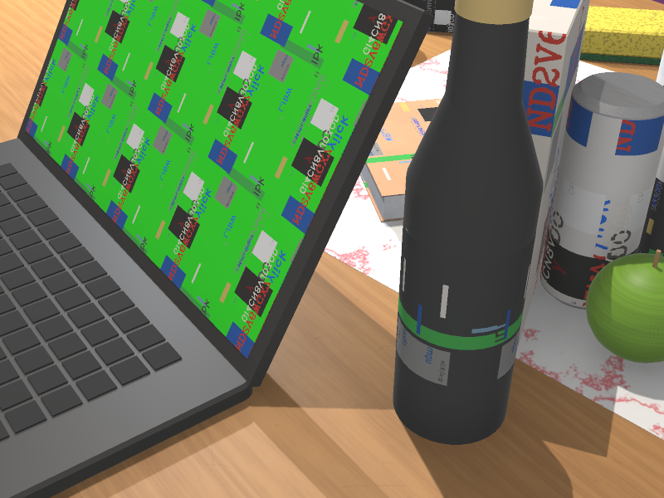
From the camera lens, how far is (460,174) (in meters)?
0.362

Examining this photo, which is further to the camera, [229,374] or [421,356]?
[229,374]

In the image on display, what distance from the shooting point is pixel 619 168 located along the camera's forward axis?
0.470m

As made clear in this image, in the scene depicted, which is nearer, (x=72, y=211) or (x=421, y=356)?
(x=421, y=356)

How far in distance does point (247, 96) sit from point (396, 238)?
15.6cm

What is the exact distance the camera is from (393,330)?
1.692 feet

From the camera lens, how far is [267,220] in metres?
0.468

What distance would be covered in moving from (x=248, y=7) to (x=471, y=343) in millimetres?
234

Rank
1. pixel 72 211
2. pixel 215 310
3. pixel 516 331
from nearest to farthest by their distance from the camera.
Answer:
pixel 516 331 → pixel 215 310 → pixel 72 211

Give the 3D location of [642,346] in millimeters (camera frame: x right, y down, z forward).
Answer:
(164, 52, 465)

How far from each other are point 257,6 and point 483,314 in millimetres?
224

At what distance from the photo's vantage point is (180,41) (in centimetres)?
54.6

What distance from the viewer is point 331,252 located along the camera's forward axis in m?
0.579

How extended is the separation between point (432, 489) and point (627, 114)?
21.4 centimetres

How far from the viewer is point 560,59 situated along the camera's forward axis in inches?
15.54

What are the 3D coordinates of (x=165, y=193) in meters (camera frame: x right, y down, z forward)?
(-0.101, -0.034, 0.536)

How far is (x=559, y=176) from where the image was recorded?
503mm
